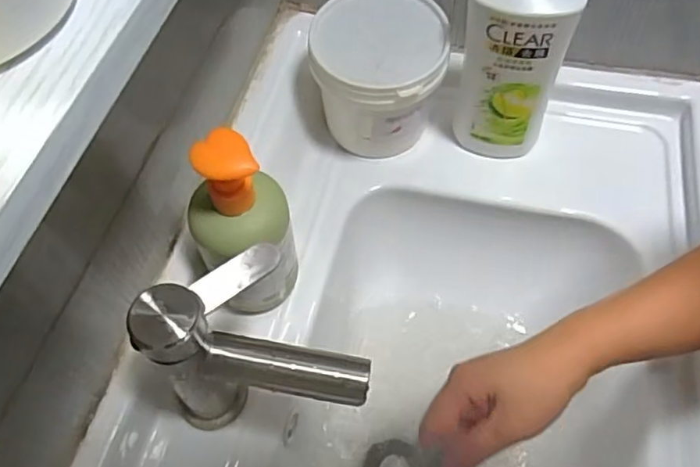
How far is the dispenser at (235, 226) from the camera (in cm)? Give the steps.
Edges: (222, 126), (254, 314)
Actual size ≈ 13.8 cm
Size in pixels = √((254 − 222)² + (314 − 126)²) = 191 px
Focal length ≈ 590 px
Depth = focal length × actual size ÷ size in pixels = 590 × 13.8 ÷ 191 = 42.6 cm
